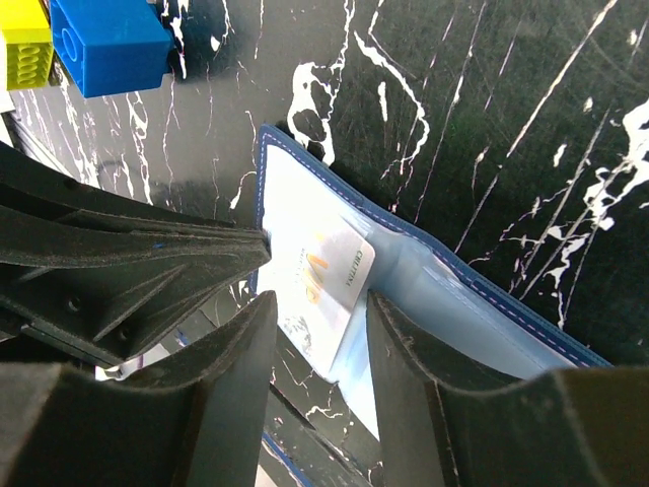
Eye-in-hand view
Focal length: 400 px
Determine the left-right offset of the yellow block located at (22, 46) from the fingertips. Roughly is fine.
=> left by 22 centimeters
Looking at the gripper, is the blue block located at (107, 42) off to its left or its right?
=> left
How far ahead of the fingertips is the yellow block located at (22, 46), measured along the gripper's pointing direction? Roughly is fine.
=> approx. 22 centimeters
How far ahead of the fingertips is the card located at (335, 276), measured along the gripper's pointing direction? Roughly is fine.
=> approx. 1 centimeter
